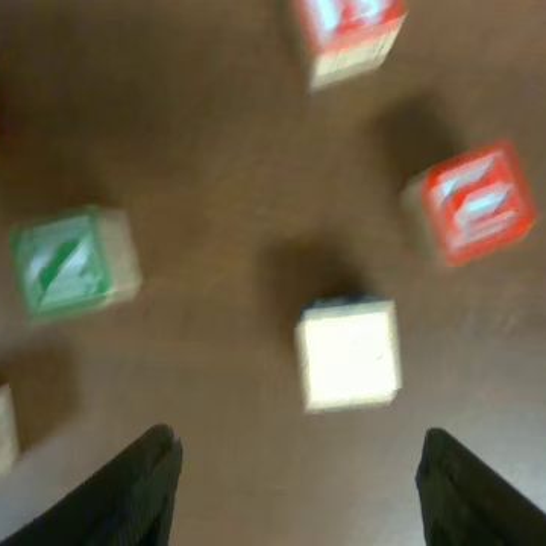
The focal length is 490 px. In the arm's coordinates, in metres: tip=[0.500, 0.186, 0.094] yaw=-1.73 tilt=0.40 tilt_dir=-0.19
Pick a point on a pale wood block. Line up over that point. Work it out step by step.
Pale wood block: pixel (346, 352)
Spot straight below the gripper: (293, 350)
Offset right in the picture ≈ 0.017 m
Offset up in the picture ≈ 0.006 m
Picture right, in the arm's axes = (cos(yaw), sin(yaw)) = (cos(-1.73), sin(-1.73)) = (-0.159, -0.987)
Picture up, in the arm's axes = (-sin(yaw), cos(yaw)) = (0.987, -0.159)
Move = offset right * picture right + offset up * picture up = 0.017 * (-0.159, -0.987) + 0.006 * (0.987, -0.159) = (0.003, -0.018) m
Goal = tip + move = (0.500, 0.186) + (0.003, -0.018) = (0.503, 0.168) m
Length of the move = sqrt(0.003^2 + (-0.018)^2) = 0.018 m
Already lined up (within 0.02 m)? 0.018 < 0.02, so yes
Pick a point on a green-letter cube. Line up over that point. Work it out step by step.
Green-letter cube: pixel (75, 263)
Spot straight below the gripper: (293, 350)
Offset right in the picture ≈ -0.074 m
Offset up in the picture ≈ 0.035 m
Picture right, in the arm's axes = (cos(yaw), sin(yaw)) = (cos(-1.73), sin(-1.73)) = (-0.159, -0.987)
Picture up, in the arm's axes = (-sin(yaw), cos(yaw)) = (0.987, -0.159)
Move = offset right * picture right + offset up * picture up = -0.074 * (-0.159, -0.987) + 0.035 * (0.987, -0.159) = (0.046, 0.067) m
Goal = tip + move = (0.500, 0.186) + (0.046, 0.067) = (0.546, 0.253) m
Length of the move = sqrt(0.046^2 + 0.067^2) = 0.081 m
Already lined up (within 0.02 m)? 0.081 >= 0.02, so no
